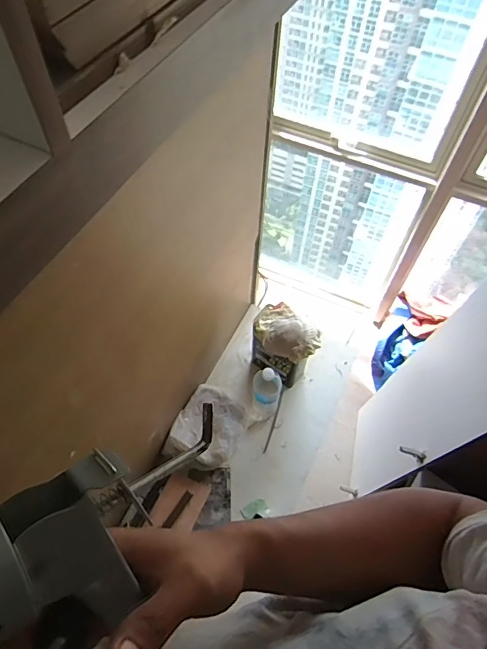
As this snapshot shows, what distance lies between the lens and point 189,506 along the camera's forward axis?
3.958 ft

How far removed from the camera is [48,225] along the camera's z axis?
0.382 metres

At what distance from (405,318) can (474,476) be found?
2.472ft

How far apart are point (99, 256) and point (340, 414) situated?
1779 mm

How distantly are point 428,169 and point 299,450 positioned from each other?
121.3 centimetres

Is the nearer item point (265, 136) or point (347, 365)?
point (265, 136)

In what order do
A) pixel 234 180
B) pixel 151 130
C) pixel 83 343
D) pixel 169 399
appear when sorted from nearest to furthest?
pixel 151 130 < pixel 83 343 < pixel 234 180 < pixel 169 399

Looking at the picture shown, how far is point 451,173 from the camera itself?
1670 mm

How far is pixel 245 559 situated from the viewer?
0.960 ft

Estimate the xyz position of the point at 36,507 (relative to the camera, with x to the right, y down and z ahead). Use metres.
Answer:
(-0.097, 0.086, 0.208)

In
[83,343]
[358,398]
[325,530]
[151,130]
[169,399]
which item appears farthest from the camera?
[358,398]

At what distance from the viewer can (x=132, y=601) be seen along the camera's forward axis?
0.805 ft

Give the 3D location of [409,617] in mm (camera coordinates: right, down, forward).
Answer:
(94, 166, 248)

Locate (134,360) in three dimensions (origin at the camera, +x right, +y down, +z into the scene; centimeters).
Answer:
(-21.2, 7.2, 87.2)

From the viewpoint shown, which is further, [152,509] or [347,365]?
[347,365]

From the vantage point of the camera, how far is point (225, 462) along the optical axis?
4.174 ft

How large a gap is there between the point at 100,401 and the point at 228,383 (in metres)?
0.677

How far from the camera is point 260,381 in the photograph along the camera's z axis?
120.8 cm

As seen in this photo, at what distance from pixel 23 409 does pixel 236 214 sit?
2.225 feet

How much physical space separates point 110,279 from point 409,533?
0.522 m

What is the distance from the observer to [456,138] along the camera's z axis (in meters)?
1.555

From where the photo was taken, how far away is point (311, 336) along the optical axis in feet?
3.978

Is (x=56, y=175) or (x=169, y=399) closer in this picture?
(x=56, y=175)
